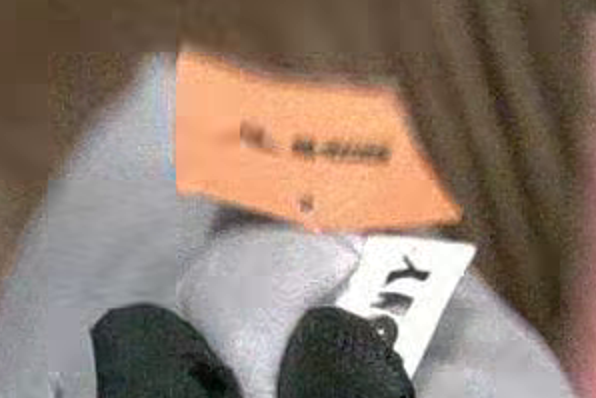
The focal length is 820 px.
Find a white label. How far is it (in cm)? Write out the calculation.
Location: (405, 281)
Endpoints: (356, 268), (442, 311)
Size in the image = √((442 - 356)² + (311 - 268)²) = 96 px
Physical size ≈ 1.3 cm
Depth = focal length × physical size / size in the image = 820 × 1.3 / 96 = 11.1 cm
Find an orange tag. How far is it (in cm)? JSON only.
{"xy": [311, 155], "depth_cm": 13.6}
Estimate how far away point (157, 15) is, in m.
0.42
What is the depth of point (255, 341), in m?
0.09
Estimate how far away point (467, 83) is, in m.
0.44
